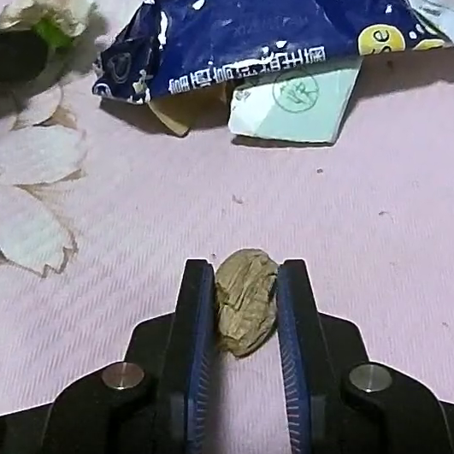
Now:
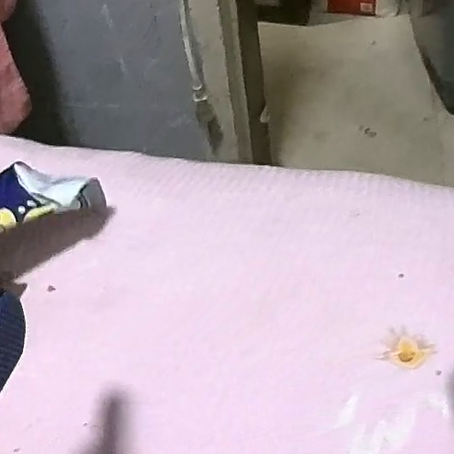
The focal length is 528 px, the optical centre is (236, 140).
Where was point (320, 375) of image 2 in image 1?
out of view
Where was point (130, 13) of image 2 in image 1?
out of view
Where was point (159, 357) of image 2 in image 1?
out of view
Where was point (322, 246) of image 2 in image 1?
out of view
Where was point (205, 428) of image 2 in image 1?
out of view
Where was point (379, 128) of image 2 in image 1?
out of view
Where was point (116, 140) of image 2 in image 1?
hidden
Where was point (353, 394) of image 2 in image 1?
out of view
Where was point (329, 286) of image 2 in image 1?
out of view
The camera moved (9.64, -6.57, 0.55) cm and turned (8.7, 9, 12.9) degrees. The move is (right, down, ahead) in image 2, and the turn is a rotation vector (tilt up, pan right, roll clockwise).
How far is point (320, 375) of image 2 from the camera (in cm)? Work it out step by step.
Match in image 1: out of view, so can't triangulate
Depth by eye ≈ 14.8 cm
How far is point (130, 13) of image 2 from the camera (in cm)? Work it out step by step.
Match in image 1: out of view, so can't triangulate
Depth by eye ≈ 64.8 cm
